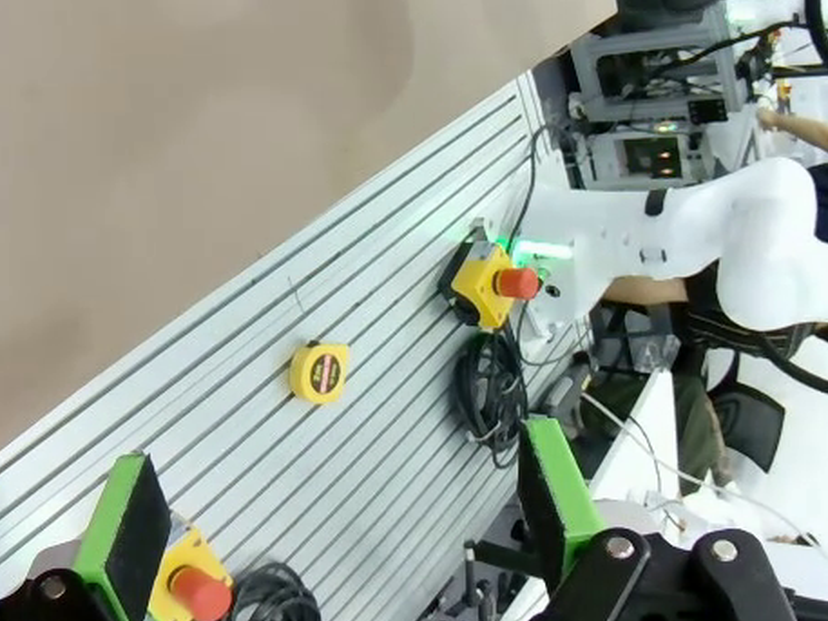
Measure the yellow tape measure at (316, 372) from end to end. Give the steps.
True size ≈ 5.8 cm
Edge pixels: (313, 402), (321, 342)
Size in pixels = √((321 - 313)² + (402 - 342)²) = 61 px
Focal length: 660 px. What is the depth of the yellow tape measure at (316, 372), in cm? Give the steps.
Depth = focal length · true size / size in pixels = 660 · 5.8 / 61 = 62.8 cm
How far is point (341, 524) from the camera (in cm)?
69.7
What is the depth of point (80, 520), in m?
0.487
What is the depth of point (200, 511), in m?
0.569
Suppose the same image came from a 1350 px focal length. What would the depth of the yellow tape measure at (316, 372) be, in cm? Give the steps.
Depth = focal length · true size / size in pixels = 1350 · 5.8 / 61 = 128.4 cm
